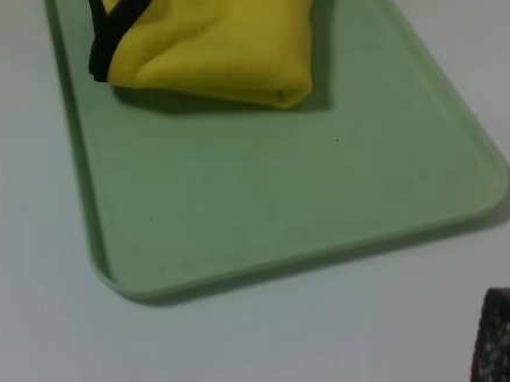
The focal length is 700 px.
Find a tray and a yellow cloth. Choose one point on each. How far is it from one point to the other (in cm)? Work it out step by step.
Tray: pixel (204, 191), depth: about 45.8 cm
Yellow cloth: pixel (221, 31), depth: about 50.4 cm
Difference across the image: about 11.4 cm
Depth difference = 50.4 - 45.8 = 4.6 cm
Total distance = sqrt(difference across the image^2 + depth difference^2) = sqrt(11.4^2 + 4.6^2) = 12.3 cm
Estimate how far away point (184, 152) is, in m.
0.480
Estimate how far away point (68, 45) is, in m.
0.555
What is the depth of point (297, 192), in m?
0.454
